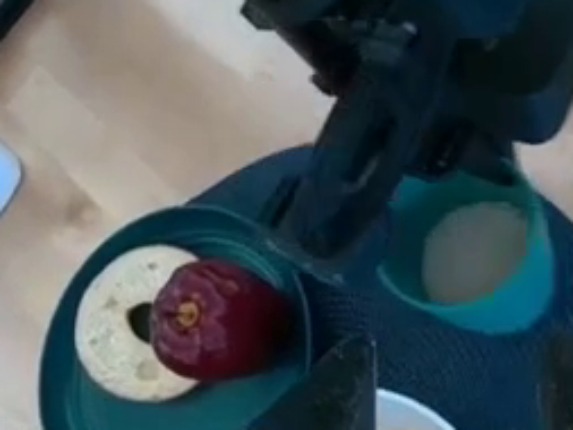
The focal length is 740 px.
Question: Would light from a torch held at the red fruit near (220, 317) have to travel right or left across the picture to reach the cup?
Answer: right

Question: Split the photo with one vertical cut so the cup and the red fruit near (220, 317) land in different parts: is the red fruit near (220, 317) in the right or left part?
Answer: left

